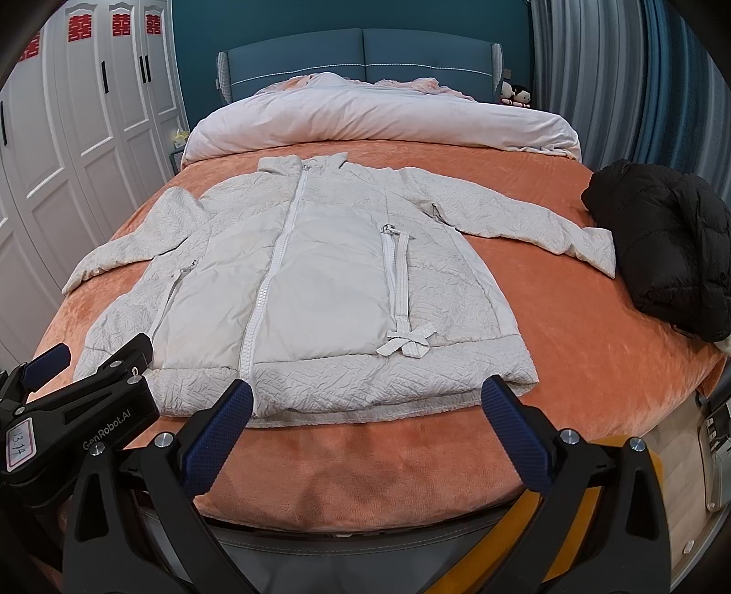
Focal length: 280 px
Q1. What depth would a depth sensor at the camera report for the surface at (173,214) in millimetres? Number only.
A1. 453

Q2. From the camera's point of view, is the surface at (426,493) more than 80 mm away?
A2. yep

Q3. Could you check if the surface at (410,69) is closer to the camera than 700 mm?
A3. nope

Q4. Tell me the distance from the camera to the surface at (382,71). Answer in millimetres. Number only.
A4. 1309

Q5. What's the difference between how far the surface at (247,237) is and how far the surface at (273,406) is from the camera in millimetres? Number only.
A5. 182

